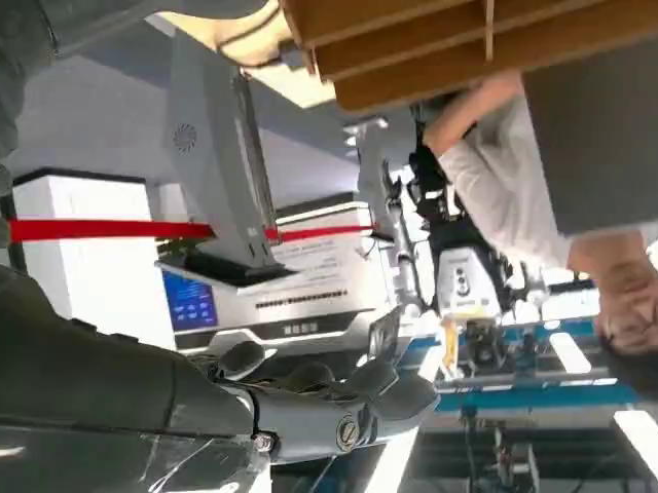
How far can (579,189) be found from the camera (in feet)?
1.062

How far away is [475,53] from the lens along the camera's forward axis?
10.82 inches

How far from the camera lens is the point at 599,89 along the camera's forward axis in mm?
323

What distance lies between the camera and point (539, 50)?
0.266 m

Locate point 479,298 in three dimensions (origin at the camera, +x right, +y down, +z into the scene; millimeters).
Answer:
(689, 239, 2066)

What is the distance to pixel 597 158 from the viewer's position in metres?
0.321

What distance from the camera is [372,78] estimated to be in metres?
0.289

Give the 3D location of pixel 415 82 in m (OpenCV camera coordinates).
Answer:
(0.055, -0.104, 0.283)

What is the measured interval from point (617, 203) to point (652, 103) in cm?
7.3

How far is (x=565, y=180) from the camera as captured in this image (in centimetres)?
32.7

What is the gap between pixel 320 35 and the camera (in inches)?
9.58

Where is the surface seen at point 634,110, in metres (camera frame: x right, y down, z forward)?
(0.213, -0.095, 0.316)

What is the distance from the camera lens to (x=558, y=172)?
32.9 centimetres
